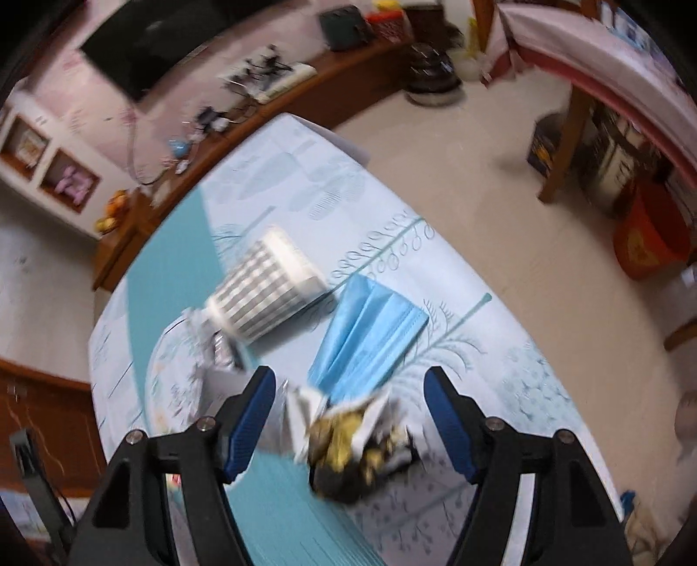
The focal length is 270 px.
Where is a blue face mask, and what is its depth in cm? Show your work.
Position in the image: (376, 325)
Edge pixels: (324, 393), (394, 292)
Apparent size = √((394 - 324)² + (393 - 292)²) = 123 px
Physical size ≈ 8.7 cm
Distance = focal length × physical size / apparent size = 270 × 8.7 / 123 = 19.1 cm
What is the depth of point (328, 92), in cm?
106.2
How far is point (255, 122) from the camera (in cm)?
100.2
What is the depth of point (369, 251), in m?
0.219
